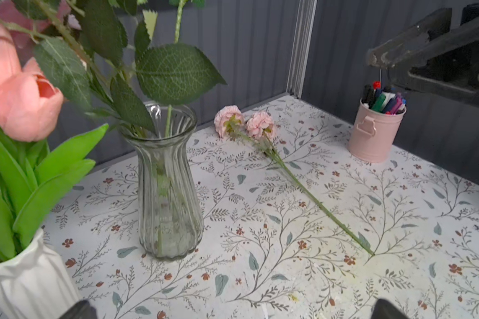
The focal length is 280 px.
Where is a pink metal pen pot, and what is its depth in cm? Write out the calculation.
Pixel: (374, 130)
Opposite edges: (365, 160), (381, 113)
Size in the image = √((381 - 365)² + (160 - 113)²) = 50 px
Physical size ≈ 10.8 cm
Distance from the camera = focal length × physical size / size in the image = 280 × 10.8 / 50 = 60.5 cm
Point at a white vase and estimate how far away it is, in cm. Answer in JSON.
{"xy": [33, 289], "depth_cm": 24.9}
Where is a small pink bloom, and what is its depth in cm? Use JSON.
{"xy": [229, 116], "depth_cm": 68.9}
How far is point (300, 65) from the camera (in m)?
0.907
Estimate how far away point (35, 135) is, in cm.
18.3
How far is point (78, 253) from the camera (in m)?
0.444
